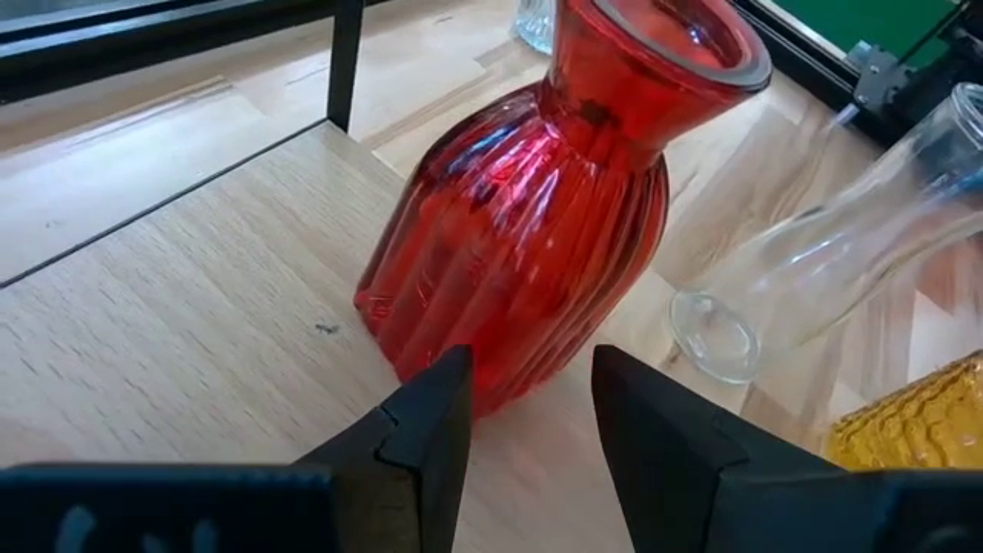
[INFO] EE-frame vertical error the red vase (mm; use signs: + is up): 29
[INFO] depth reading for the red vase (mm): 105
